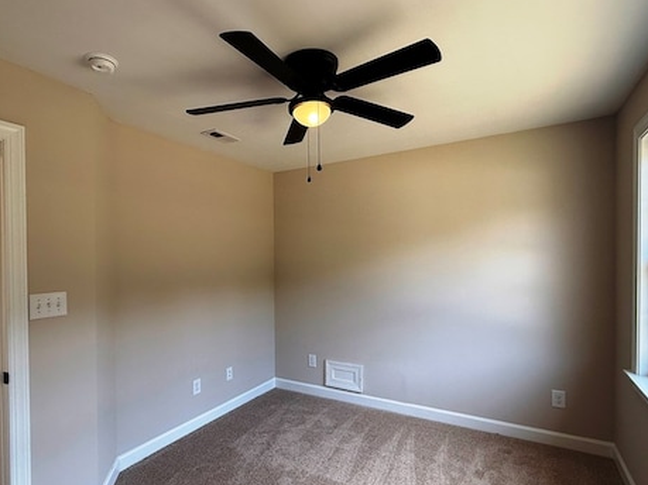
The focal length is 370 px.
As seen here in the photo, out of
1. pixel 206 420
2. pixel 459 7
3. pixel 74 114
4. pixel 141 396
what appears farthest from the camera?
pixel 206 420

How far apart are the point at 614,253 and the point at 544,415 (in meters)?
1.31

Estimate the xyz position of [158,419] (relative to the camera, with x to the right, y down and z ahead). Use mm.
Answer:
(-1284, 1375, 2673)

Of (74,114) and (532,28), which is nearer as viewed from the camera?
(532,28)

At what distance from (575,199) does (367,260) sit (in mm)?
1671

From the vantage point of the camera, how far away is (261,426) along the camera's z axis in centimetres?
304

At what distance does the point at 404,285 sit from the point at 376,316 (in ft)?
1.35

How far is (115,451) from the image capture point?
91.2 inches

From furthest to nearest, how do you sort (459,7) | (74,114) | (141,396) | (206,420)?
(206,420)
(141,396)
(74,114)
(459,7)

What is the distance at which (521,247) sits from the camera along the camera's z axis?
297 centimetres

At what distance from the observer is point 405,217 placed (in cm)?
341

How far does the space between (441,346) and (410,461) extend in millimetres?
1022

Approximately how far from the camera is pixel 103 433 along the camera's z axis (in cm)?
212

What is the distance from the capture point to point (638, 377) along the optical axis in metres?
2.19

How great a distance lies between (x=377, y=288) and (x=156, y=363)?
6.68 feet

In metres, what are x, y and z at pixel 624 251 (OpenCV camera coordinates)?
(1.89, 0.07, 2.45)

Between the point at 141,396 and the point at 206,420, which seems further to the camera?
the point at 206,420

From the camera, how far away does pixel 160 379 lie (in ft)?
8.89

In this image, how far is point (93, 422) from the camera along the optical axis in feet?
6.45

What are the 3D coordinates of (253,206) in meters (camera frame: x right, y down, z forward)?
(-0.75, -0.36, 3.81)

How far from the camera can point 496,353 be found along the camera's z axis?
301 cm

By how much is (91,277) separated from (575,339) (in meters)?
3.31

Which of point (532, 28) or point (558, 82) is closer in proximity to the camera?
point (532, 28)
